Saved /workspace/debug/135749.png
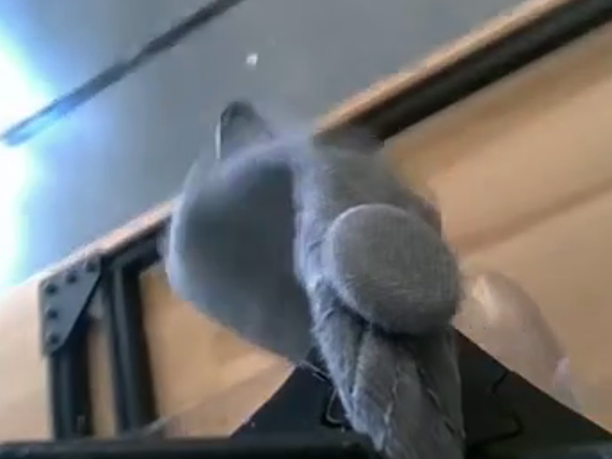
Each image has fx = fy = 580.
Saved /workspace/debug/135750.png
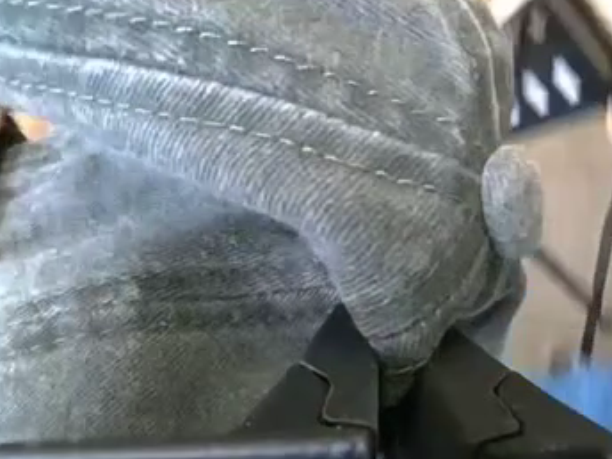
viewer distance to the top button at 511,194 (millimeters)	94
